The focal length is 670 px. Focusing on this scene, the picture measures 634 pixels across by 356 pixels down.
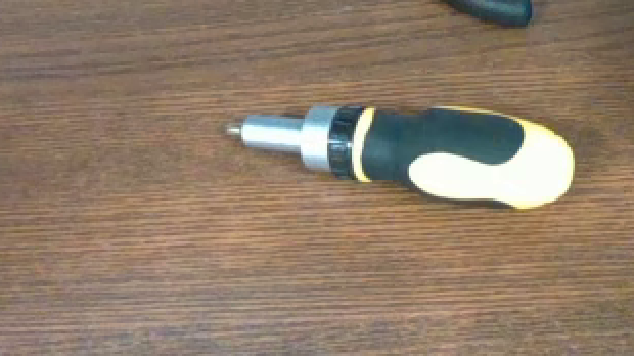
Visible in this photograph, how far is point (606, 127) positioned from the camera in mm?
221

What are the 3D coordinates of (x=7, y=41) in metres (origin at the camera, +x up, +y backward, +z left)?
(0.055, -0.301, 0.125)

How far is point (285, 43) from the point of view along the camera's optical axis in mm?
272

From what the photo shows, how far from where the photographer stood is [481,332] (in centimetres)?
19.3

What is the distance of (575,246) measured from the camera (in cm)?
20.1

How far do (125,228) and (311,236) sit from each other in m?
0.065

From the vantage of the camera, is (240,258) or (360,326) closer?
(360,326)

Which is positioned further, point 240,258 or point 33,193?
point 33,193

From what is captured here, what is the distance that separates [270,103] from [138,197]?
0.058m

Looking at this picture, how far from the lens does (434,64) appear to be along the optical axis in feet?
0.826

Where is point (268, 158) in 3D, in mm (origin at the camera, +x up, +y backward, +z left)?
(7, -243, 16)

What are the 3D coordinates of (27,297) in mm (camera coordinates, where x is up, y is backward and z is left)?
(-40, -233, 93)

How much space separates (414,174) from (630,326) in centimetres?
8.0

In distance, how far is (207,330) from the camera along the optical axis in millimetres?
213

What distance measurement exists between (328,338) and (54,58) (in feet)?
0.554

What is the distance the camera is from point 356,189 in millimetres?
229

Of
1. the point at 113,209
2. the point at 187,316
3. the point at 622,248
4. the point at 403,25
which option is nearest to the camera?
the point at 622,248

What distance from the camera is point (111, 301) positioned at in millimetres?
225

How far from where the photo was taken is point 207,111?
260 millimetres

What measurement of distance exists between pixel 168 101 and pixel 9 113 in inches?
2.47

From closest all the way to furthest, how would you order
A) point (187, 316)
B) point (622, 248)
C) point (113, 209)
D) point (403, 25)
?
point (622, 248)
point (187, 316)
point (113, 209)
point (403, 25)

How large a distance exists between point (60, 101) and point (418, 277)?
159mm

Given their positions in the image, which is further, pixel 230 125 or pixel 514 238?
pixel 230 125
